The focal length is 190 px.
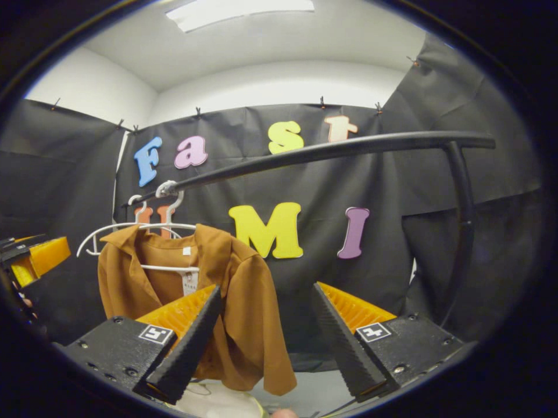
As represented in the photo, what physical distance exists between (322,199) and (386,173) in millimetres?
422

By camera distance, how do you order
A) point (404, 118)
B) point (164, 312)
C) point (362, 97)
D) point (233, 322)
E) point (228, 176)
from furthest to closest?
point (362, 97) → point (404, 118) → point (233, 322) → point (228, 176) → point (164, 312)

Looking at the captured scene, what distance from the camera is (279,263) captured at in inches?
31.56

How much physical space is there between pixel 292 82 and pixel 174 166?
1.35 metres

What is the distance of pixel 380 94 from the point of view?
1275 mm

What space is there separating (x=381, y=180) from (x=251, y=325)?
37.38 inches

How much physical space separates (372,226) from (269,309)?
729mm

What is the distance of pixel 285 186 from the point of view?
0.87m

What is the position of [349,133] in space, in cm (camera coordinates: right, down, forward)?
(42.4, -50.5, 96.0)

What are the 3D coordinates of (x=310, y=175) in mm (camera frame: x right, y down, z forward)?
(153, -184, 886)

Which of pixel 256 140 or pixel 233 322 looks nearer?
pixel 233 322

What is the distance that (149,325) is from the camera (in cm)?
5.9

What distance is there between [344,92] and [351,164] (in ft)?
3.34

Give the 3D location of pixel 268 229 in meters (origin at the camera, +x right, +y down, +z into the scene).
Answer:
(-0.047, 0.104, 0.819)

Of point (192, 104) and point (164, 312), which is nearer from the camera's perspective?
point (164, 312)

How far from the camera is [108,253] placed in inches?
9.56

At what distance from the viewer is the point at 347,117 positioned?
3.267 feet

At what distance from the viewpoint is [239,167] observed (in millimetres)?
212

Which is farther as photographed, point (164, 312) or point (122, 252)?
point (122, 252)

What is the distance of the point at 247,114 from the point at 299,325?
1.38 m

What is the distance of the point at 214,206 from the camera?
829mm

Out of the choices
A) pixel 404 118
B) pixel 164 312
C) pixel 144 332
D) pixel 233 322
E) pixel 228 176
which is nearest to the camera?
pixel 144 332

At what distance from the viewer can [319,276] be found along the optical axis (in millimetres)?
810
